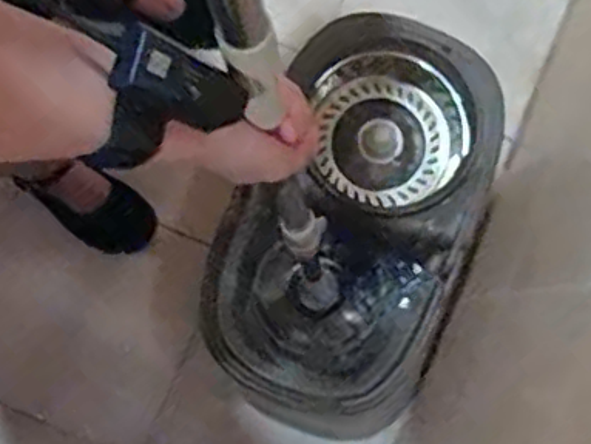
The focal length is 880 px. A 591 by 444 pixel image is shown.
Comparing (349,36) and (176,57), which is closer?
(176,57)

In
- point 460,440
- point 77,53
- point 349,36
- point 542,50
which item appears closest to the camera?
point 77,53

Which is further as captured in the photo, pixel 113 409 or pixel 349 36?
pixel 113 409

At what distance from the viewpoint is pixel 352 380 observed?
1109 millimetres

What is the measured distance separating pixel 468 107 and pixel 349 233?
0.732ft

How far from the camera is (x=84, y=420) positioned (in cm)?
119.0

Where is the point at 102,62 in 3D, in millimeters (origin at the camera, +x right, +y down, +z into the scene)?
(-95, -79, 434)

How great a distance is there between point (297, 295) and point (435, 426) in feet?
0.847

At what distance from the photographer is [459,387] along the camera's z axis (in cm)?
116.4

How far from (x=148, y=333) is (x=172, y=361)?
0.163 feet

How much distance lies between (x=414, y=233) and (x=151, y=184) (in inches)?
14.33

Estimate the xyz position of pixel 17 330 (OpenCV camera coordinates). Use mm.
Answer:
(-376, 147, 1195)

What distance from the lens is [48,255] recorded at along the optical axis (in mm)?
1200

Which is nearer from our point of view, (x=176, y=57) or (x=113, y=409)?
(x=176, y=57)

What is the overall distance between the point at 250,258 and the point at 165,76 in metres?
0.713

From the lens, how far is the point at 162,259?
1.195 metres

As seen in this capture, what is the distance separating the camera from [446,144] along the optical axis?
1.098 meters

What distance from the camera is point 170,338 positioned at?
1208 millimetres

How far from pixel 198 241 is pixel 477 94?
426 millimetres

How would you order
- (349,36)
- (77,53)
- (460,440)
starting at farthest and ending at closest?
(460,440) → (349,36) → (77,53)

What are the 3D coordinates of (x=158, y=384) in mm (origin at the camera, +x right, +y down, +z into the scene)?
(-188, 223, 1207)

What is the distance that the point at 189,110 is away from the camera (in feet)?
1.452

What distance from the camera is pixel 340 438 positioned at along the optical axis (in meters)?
1.182
